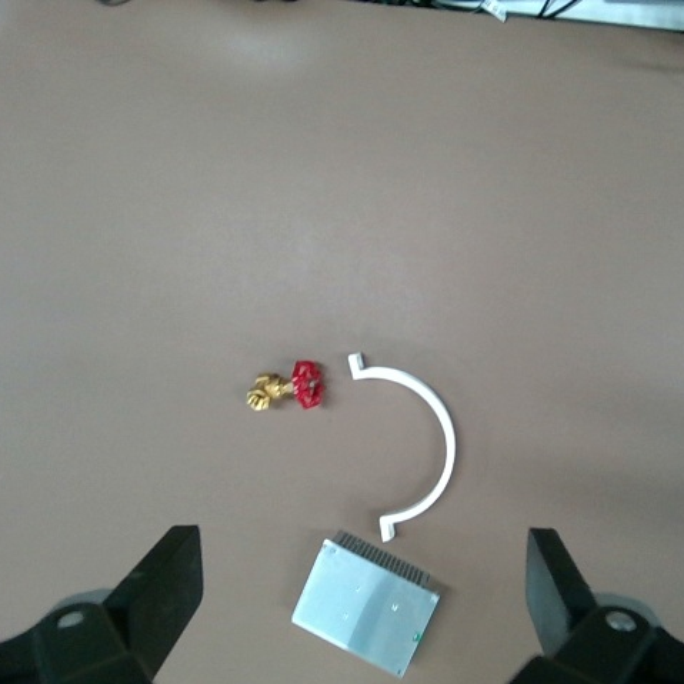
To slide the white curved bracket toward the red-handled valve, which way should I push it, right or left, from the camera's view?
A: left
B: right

A

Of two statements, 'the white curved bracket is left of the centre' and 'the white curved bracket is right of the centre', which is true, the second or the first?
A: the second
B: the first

A

